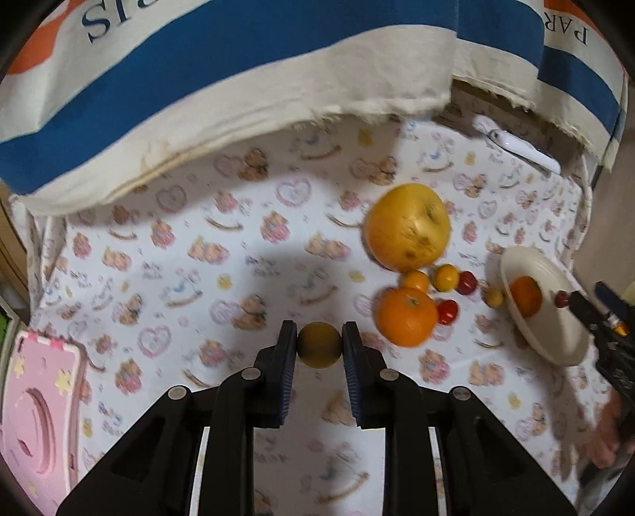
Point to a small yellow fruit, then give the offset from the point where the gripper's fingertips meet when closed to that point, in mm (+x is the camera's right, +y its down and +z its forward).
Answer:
[320, 345], offset (2, 2, -24)

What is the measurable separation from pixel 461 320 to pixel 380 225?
0.426 ft

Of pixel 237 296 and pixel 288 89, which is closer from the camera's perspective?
pixel 288 89

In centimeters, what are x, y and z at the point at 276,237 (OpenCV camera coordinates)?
(-4.3, -3.0, 26.1)

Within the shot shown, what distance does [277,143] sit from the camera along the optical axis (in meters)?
0.199

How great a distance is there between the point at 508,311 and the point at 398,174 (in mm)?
209

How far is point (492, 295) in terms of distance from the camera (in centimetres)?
21.8

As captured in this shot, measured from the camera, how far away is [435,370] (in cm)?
17.7

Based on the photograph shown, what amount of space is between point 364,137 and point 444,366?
220 mm

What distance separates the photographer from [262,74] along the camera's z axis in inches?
4.35

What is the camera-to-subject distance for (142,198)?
0.208m

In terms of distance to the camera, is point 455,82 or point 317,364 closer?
point 317,364

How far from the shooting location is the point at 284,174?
227 millimetres

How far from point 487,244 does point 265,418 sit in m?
0.375

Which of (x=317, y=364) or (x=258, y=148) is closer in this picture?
(x=317, y=364)

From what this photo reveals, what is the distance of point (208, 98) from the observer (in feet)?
0.379

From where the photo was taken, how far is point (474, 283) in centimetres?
22.4

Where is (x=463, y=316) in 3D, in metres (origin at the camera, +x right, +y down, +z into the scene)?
(0.154, 0.054, 0.217)
